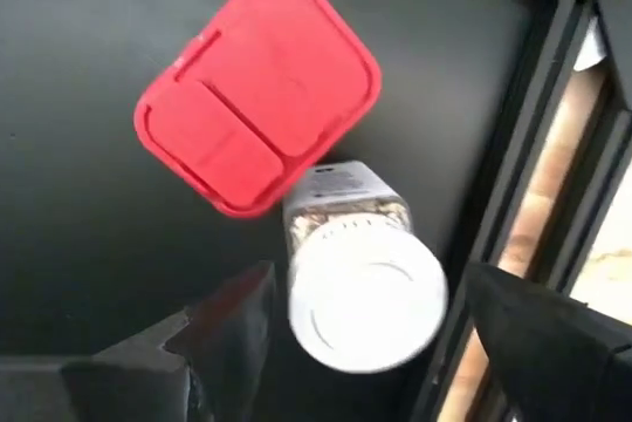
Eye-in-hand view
If a person has spotted the white-capped jar at <366, 291>, is looking leftward in the picture the right advice for finding the red-capped jar at <259, 102>?
A) yes
B) no
Answer: A)
Someone told to hand over the left one of the red-capped jar at <259, 102> and the white-capped jar at <366, 291>, as seen in this photo, gives the red-capped jar at <259, 102>. Was that wrong?
A) yes
B) no
Answer: B)
Reading the image from its top edge downward, does the white-capped jar at <366, 291> come before the red-capped jar at <259, 102>?
A) yes
B) no
Answer: B)
